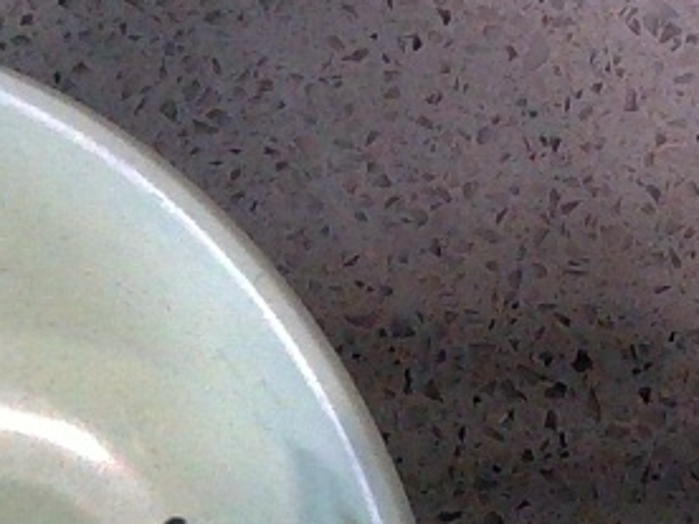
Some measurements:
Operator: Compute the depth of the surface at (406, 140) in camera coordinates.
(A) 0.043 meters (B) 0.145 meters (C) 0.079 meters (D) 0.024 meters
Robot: (B)
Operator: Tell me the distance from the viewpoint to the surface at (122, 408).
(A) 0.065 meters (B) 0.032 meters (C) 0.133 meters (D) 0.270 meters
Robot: (C)
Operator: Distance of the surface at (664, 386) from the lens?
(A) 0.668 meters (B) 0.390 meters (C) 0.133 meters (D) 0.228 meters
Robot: (C)
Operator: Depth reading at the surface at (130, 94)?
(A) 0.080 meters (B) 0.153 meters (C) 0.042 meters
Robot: (B)
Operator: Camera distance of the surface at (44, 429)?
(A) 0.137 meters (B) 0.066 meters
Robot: (A)
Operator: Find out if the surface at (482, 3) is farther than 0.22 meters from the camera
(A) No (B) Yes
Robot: (A)
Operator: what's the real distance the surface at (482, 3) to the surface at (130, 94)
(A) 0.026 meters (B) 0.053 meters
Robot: (B)
